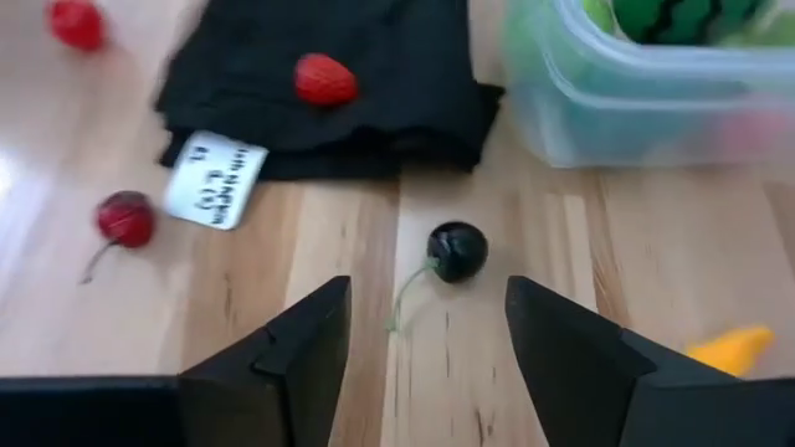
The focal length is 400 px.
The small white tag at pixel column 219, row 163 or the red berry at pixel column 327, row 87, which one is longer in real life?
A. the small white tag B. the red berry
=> A
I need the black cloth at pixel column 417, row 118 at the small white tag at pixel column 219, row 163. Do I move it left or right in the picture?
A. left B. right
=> A
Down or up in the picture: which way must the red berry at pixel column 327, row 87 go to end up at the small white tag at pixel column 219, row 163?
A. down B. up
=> A
